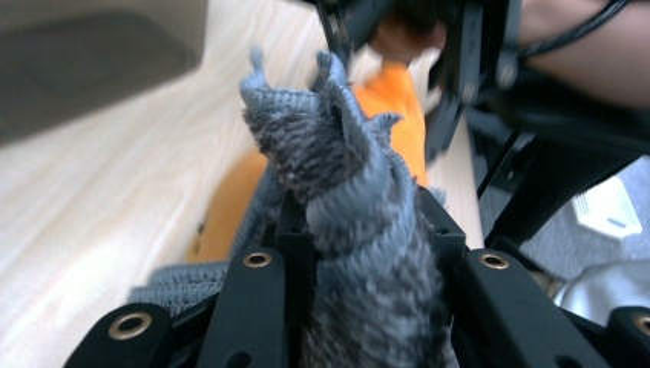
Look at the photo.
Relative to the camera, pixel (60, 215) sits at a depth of 0.199 m.
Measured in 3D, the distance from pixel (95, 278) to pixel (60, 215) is 0.049 m.
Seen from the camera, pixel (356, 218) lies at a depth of 0.071 m.
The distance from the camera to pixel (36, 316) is 0.167 m.
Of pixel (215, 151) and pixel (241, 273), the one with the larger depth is pixel (215, 151).
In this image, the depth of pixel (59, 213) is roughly 0.200 m.
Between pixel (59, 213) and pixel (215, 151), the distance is 0.105 m.
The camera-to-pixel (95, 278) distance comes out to 0.184 m.
